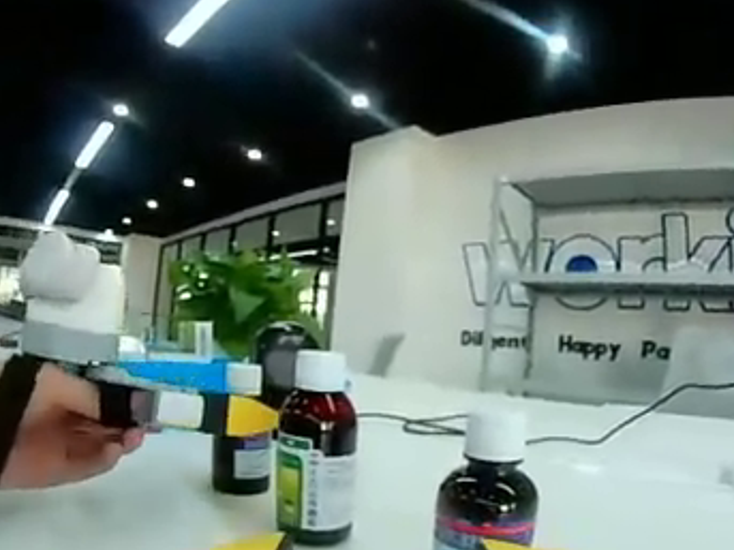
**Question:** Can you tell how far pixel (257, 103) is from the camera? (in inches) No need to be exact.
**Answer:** 138 in

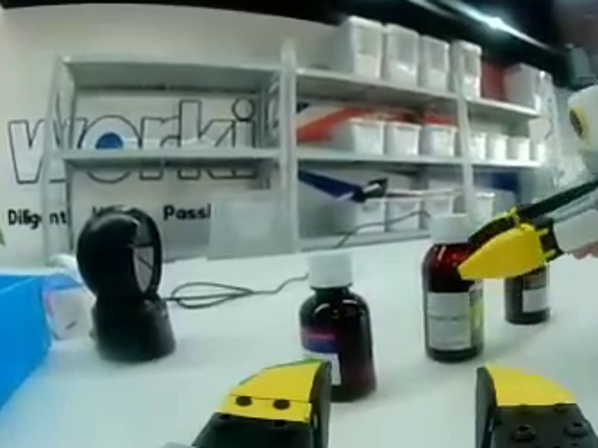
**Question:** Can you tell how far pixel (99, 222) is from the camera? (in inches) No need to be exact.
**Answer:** 12 in

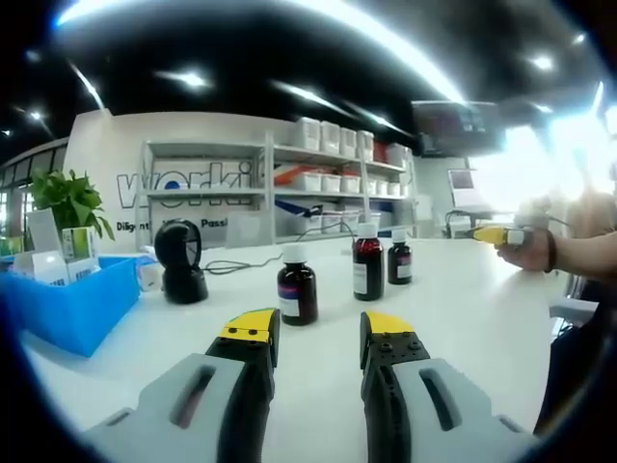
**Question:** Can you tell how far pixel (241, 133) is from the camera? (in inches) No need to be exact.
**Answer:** 97 in

